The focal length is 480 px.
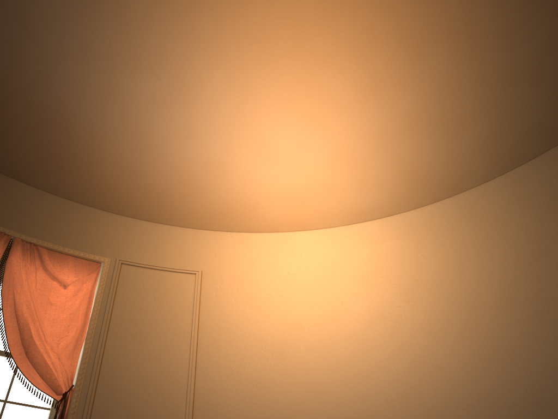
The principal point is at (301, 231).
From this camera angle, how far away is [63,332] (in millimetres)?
3425

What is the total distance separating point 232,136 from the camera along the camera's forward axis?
3.75 m

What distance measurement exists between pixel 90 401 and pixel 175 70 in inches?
90.0

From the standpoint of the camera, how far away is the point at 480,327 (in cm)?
364

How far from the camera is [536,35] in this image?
3.34 metres

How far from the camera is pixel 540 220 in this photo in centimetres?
387

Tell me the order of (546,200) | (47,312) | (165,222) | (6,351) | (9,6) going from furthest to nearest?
(165,222)
(546,200)
(47,312)
(6,351)
(9,6)

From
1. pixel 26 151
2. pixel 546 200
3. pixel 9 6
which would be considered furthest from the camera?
pixel 546 200

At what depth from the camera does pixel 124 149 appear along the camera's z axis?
3.76 metres

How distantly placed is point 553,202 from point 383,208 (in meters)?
1.41

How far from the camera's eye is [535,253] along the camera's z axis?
12.3 ft

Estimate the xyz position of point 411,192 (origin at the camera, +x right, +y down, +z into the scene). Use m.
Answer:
(1.00, -0.35, 4.38)

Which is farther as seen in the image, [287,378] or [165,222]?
[165,222]

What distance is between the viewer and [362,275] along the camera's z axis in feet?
13.9

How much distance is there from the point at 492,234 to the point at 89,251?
10.9 feet

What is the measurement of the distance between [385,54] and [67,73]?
2.16 m

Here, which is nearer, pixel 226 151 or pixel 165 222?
pixel 226 151

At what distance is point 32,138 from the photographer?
3.61 metres

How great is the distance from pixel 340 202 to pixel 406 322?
1225 millimetres

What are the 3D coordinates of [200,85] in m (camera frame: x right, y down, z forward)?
(-0.71, -1.03, 3.40)

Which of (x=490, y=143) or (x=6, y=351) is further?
(x=490, y=143)

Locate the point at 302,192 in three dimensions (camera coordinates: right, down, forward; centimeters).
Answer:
(1, -34, 427)

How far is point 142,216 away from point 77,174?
2.14 ft
